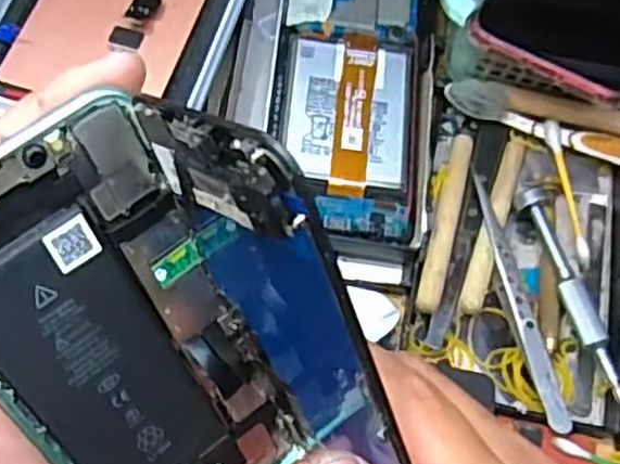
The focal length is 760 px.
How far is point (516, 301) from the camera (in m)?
0.347
